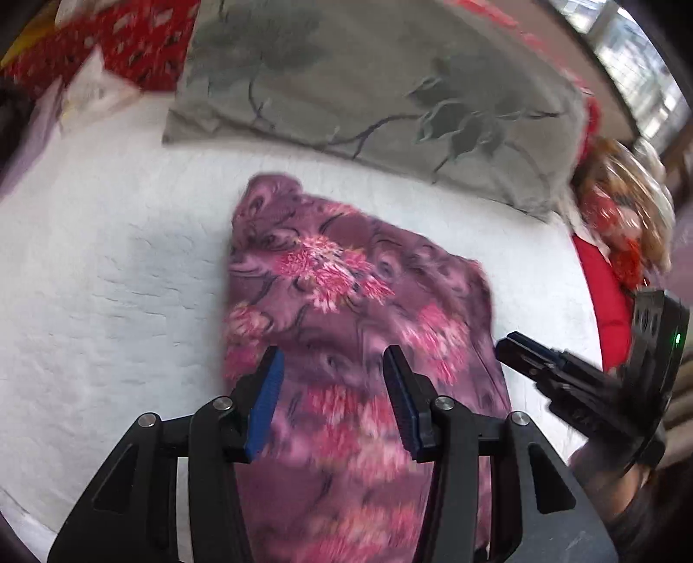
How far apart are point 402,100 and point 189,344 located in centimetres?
30.4

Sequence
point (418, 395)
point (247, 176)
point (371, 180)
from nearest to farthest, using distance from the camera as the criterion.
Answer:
point (418, 395), point (247, 176), point (371, 180)

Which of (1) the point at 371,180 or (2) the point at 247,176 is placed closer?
(2) the point at 247,176

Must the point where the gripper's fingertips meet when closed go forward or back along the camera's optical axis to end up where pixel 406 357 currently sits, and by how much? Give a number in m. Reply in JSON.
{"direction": "forward", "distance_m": 0.025}

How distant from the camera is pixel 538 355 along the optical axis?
16.9 centimetres

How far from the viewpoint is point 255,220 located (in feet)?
0.532

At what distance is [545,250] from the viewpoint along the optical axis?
0.351 m

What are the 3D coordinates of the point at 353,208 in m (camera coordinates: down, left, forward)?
(-0.053, -0.012, 0.186)

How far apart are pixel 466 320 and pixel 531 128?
1.002ft

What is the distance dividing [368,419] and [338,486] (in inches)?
1.65

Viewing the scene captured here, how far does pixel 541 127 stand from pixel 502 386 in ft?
1.145

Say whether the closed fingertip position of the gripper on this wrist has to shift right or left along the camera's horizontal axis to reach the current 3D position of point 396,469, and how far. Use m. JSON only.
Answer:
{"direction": "right", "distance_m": 0.034}

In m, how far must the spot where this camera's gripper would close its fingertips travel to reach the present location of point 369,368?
0.025

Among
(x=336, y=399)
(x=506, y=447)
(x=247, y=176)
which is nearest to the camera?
(x=506, y=447)

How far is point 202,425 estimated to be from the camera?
0.063 meters

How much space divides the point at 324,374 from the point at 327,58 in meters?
0.282

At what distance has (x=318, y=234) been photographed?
0.542 feet

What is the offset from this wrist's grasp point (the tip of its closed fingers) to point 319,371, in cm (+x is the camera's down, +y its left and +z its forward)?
(1.1, 0.9, 0.2)

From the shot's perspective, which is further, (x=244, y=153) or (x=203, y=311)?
(x=244, y=153)

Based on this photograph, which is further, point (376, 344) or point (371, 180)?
point (371, 180)

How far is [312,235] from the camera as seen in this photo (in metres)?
0.163

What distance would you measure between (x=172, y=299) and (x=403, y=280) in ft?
0.537

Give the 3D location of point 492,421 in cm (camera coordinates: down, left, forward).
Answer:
(4.5, -5.1, 6.7)

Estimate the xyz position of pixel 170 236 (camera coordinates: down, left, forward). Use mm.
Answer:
(-38, 134, 183)

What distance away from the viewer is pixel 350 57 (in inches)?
7.83

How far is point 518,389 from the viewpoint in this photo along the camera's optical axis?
21.8cm

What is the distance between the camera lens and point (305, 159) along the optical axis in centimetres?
26.1
